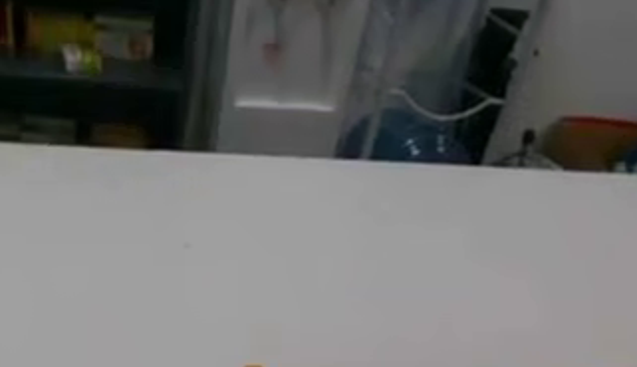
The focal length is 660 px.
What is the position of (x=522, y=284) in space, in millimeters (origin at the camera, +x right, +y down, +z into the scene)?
(121, 62, 411)

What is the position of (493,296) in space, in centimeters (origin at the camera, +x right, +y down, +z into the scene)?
(10.0, 6.6, 39.4)

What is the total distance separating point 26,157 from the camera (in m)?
0.428

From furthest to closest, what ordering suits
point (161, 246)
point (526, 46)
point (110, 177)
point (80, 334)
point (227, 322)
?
point (526, 46), point (110, 177), point (161, 246), point (227, 322), point (80, 334)

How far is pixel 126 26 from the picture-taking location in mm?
1576

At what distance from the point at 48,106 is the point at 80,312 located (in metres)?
1.489

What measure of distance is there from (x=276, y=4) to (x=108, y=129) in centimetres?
60.2

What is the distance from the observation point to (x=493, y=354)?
34.7 cm

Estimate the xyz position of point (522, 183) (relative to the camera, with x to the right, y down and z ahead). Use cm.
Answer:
(15.7, 0.2, 54.4)

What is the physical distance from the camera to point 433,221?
0.460m

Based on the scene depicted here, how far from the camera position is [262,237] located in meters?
0.400

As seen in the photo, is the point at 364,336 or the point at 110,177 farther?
the point at 110,177

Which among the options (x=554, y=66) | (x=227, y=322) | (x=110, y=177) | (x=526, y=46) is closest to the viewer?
(x=227, y=322)

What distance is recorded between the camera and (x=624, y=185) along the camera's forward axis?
577 millimetres

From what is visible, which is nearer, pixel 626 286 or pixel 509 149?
pixel 626 286

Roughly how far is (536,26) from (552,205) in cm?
120.7

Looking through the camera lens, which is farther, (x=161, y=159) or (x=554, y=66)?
(x=554, y=66)

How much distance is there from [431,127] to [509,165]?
333 mm

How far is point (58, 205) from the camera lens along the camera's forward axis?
385 mm

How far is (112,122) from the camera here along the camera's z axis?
171.4cm

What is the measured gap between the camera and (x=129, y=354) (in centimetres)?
28.9

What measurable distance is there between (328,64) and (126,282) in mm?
1222

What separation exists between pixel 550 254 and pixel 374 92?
1457 millimetres
